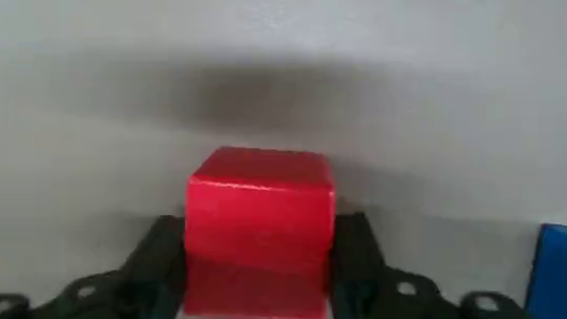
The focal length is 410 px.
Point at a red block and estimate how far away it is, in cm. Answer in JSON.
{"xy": [258, 205], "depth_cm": 11.7}
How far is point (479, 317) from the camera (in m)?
0.087
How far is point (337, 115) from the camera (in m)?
0.172
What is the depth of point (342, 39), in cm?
16.8
